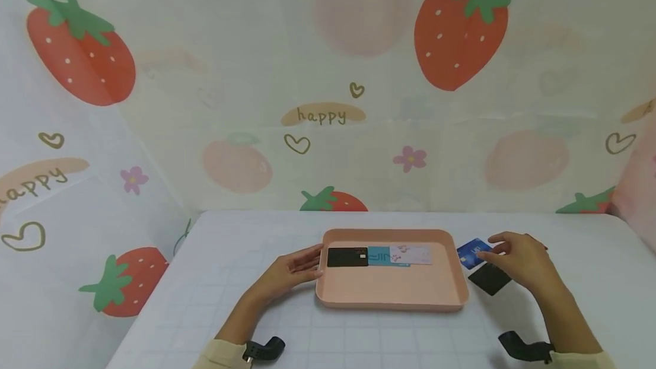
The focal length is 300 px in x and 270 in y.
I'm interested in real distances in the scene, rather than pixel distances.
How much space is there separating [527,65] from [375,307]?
1.729 feet

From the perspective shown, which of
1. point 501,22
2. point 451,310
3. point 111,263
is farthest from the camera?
point 111,263

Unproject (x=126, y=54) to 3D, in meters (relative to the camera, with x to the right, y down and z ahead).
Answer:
(-0.341, -0.244, 0.537)

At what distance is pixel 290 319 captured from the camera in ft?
1.774

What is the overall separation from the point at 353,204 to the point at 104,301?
553 millimetres

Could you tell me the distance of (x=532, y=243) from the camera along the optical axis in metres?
0.464

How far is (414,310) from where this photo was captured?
0.536m

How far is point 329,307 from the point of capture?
1.814 ft

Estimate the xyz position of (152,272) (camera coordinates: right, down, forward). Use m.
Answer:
(-0.393, 0.220, 0.693)

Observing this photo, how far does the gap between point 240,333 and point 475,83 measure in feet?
1.997

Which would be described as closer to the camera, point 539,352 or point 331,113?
point 539,352

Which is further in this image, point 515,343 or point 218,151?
point 218,151

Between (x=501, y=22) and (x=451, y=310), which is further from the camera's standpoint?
(x=451, y=310)

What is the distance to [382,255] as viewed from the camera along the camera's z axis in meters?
0.638

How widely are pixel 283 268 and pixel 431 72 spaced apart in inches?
18.26

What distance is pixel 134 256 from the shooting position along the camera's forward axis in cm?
64.9

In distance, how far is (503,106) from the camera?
54.1 cm

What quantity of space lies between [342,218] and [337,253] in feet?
0.376

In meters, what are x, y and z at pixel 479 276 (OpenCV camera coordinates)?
(0.295, 0.199, 0.579)

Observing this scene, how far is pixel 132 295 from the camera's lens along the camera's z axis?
0.652 metres

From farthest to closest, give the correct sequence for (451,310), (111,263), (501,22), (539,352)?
(111,263) → (451,310) → (501,22) → (539,352)

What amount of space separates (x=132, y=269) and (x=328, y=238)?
0.415 m

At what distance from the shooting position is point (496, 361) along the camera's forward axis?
45.7cm
